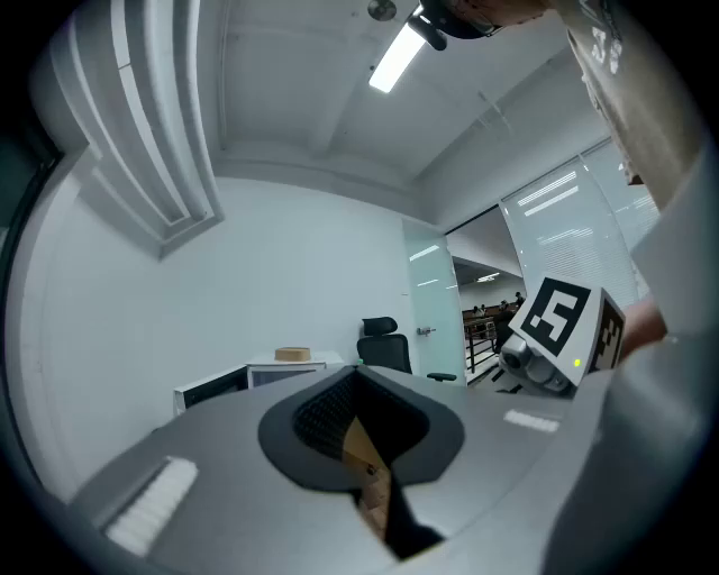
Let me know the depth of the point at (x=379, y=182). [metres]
2.3 m
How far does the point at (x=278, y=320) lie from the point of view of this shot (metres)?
1.2 m
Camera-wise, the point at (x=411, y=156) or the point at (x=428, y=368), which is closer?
The point at (x=428, y=368)
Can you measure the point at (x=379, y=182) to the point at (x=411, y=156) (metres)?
0.8 m
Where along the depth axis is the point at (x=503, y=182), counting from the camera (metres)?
1.5 m
